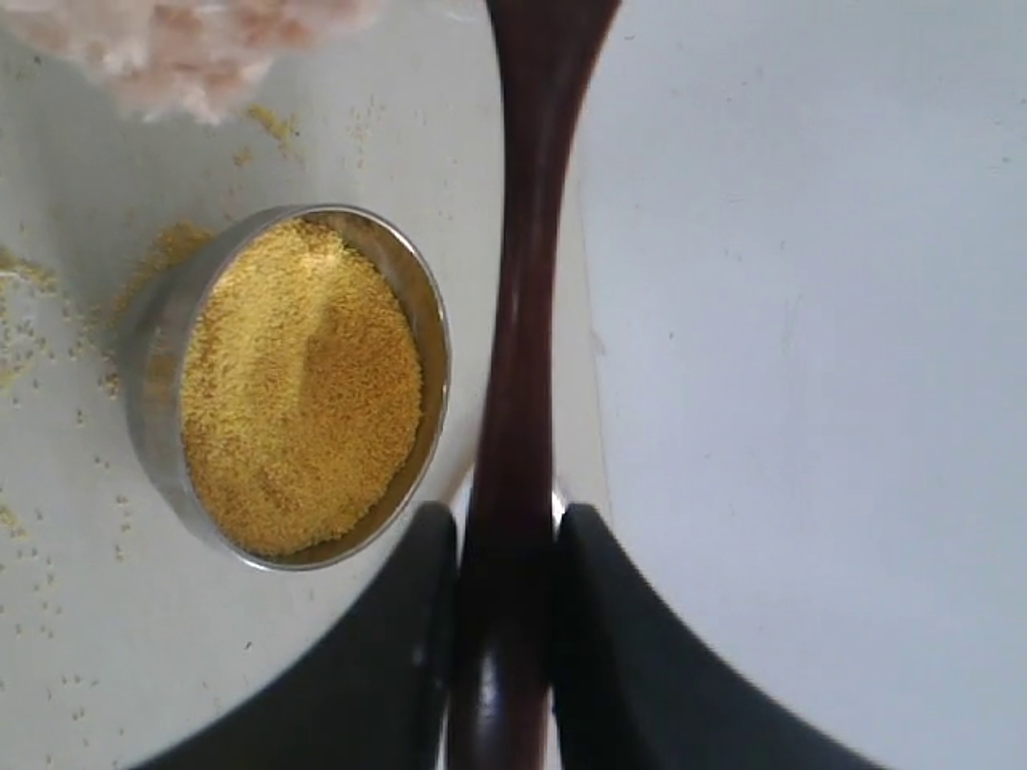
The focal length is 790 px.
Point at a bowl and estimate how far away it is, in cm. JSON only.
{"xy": [158, 321], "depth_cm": 26.5}
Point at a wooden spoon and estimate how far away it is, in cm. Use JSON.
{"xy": [548, 39], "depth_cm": 11.2}
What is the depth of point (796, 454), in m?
0.567
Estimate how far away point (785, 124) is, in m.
0.490
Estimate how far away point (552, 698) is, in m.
0.105
